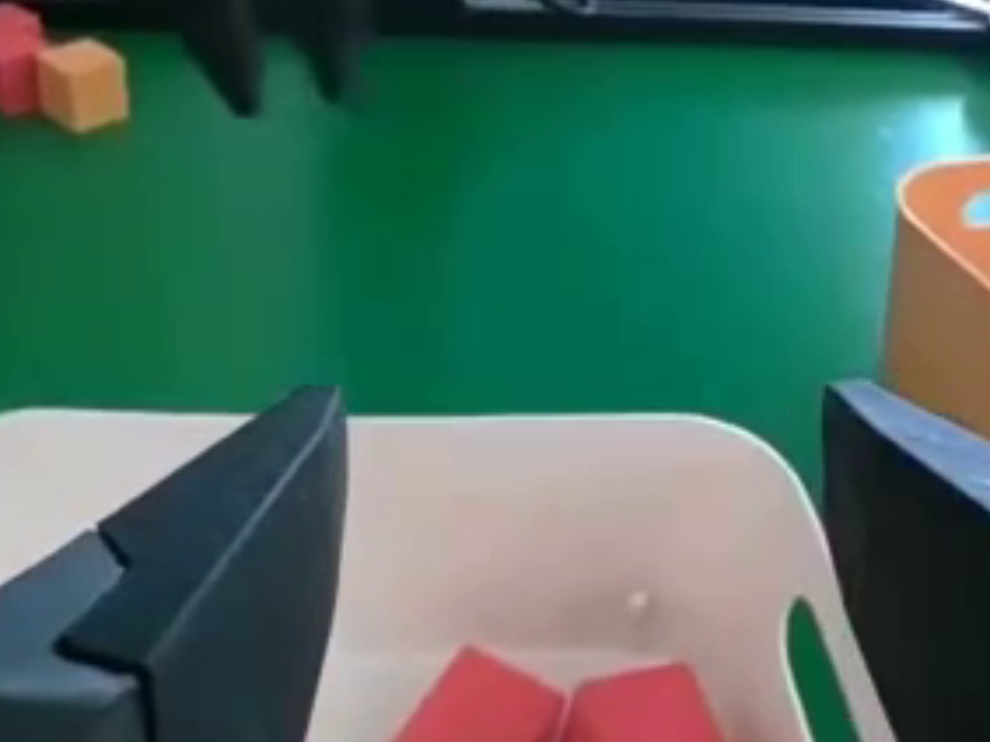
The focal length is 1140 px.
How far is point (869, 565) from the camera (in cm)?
9.5
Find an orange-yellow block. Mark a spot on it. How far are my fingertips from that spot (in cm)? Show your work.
Where the fingertips would meet: pixel (611, 445), depth: about 10.9 cm
Orange-yellow block: pixel (82, 71), depth: about 50.8 cm
Ahead = object depth - fingertip depth = 50.8 - 10.9 = 39.9 cm
Right of the fingertips: about -19.7 cm
Down from the fingertips: about -9.9 cm
Total distance = sqrt(ahead^2 + right^2 + down^2) = sqrt(39.9^2 + (-19.7)^2 + (-9.9)^2) = 45.6 cm
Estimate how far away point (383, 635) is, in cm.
29.5
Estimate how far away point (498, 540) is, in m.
0.28
